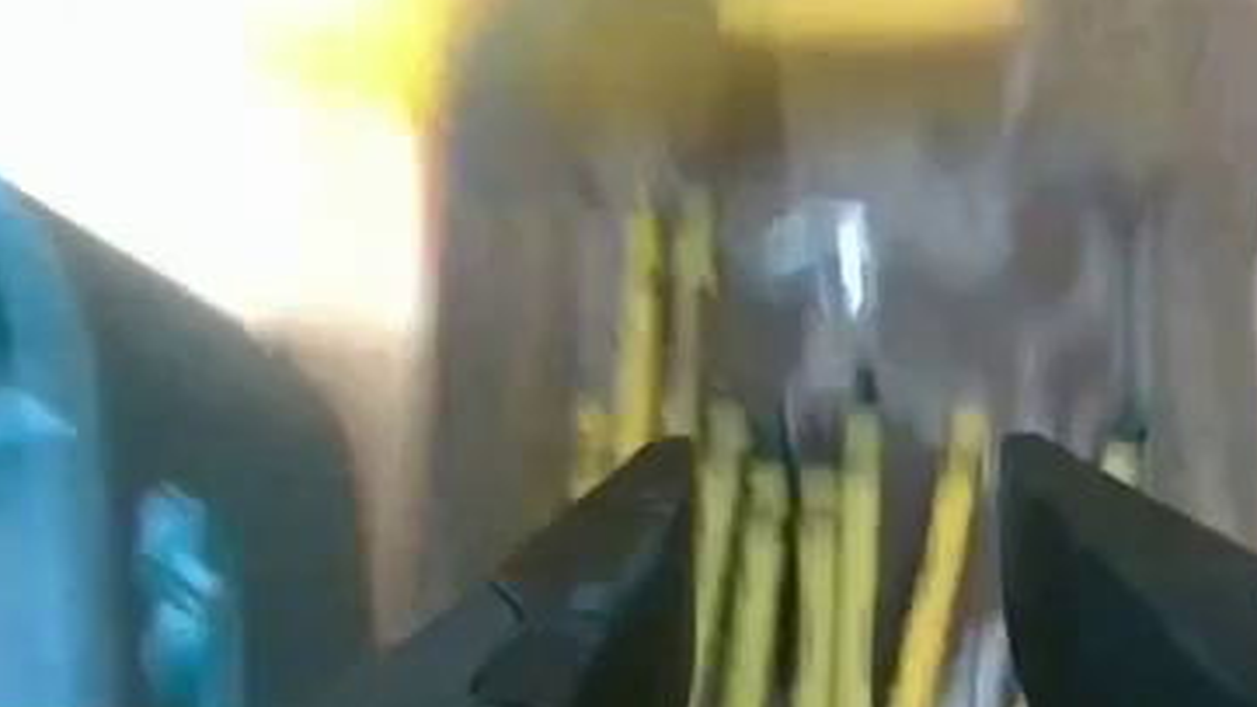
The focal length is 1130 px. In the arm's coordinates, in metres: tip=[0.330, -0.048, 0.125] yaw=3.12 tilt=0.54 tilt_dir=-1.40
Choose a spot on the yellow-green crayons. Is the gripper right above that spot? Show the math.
Yellow-green crayons: pixel (927, 621)
Where the gripper would land: (873, 502)
Error right in the picture ≈ 0.012 m
Error up in the picture ≈ -0.024 m
Picture right, in the arm's axes = (cos(yaw), sin(yaw)) = (cos(3.12), sin(3.12)) = (-1.000, 0.022)
Picture up, in the arm's axes = (-sin(yaw), cos(yaw)) = (-0.022, -1.000)
Move = error right × picture right + error up × picture up = 0.012 × (-1.000, 0.022) + (-0.024) × (-0.022, -1.000) = (-0.011, 0.024) m
Goal = tip + move = (0.330, -0.048) + (-0.011, 0.024) = (0.319, -0.024) m
Distance to move = √((-0.011)² + 0.024²) = 0.026 m
Lined up (within 0.02 m)? 0.026 ≥ 0.02, so no
